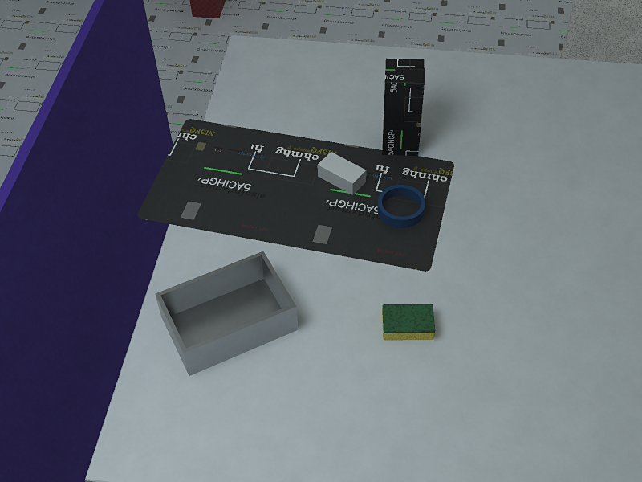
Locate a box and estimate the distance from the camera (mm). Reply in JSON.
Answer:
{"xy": [403, 106], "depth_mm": 1754}

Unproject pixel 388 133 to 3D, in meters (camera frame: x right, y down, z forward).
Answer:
(0.136, -0.215, 1.812)

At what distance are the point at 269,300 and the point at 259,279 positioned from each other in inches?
2.01

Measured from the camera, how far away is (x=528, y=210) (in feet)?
5.75

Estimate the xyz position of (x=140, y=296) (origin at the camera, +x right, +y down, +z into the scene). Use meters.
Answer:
(-0.458, 0.142, 2.296)

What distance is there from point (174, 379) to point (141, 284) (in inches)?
31.58

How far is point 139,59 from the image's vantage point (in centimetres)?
211.0

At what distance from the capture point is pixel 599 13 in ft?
8.71

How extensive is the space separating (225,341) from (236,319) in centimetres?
9.6

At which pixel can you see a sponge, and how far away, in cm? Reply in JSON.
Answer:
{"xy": [408, 322], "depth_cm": 155.8}

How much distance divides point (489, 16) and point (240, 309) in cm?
205.2

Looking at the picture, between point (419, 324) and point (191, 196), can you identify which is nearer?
point (419, 324)

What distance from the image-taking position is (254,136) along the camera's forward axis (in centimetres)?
190.4

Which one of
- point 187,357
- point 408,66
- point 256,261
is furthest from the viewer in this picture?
point 408,66

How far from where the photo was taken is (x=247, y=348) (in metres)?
1.55

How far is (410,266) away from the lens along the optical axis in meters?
1.67

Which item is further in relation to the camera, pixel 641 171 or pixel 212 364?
pixel 641 171

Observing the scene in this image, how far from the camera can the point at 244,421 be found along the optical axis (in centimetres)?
147.5

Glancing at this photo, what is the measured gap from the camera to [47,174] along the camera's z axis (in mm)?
1660
